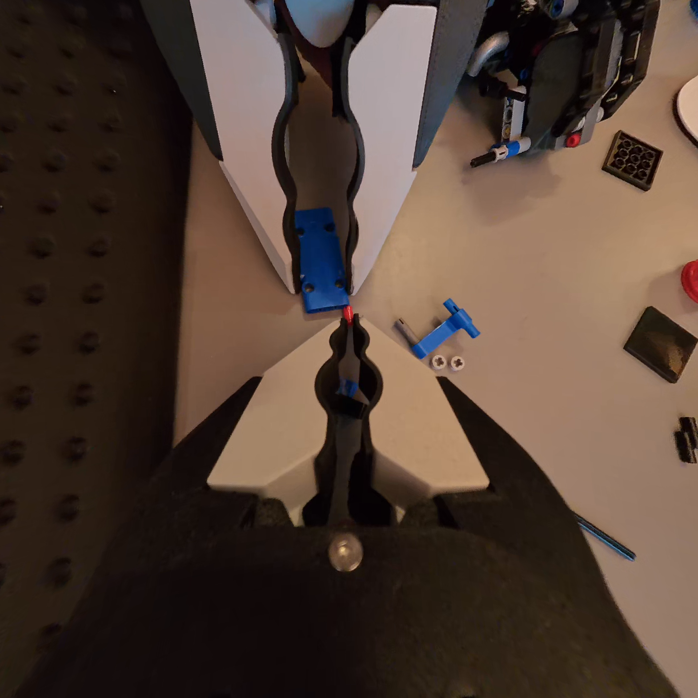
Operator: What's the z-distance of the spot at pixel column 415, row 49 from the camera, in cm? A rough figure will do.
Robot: 9 centimeters.
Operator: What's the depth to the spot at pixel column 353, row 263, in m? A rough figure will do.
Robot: 0.14 meters.
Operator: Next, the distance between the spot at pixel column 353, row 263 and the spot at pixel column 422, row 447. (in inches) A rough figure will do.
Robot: 4 inches.
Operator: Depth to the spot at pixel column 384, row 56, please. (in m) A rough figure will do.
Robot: 0.09 meters.
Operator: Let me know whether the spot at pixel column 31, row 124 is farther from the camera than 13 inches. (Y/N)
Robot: N.
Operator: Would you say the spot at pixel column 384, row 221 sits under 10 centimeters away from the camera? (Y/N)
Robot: N.
